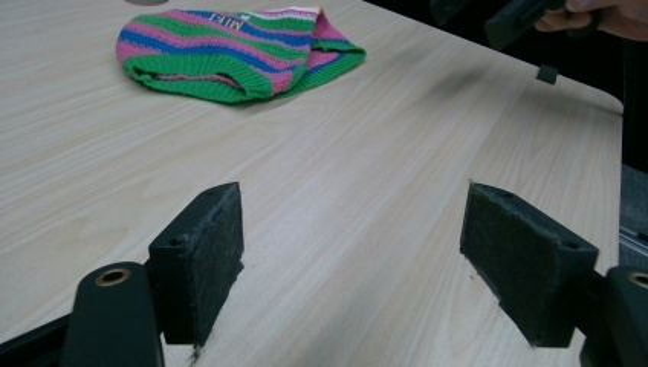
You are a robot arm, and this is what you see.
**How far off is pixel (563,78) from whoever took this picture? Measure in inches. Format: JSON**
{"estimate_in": 15.4}

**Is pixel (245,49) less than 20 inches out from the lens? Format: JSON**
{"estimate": true}

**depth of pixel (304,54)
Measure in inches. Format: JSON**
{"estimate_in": 12.2}

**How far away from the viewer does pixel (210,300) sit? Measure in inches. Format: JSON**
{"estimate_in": 3.0}

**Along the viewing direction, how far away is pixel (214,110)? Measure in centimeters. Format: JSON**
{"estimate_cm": 25.7}

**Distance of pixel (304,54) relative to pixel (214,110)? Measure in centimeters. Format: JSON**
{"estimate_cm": 10.8}

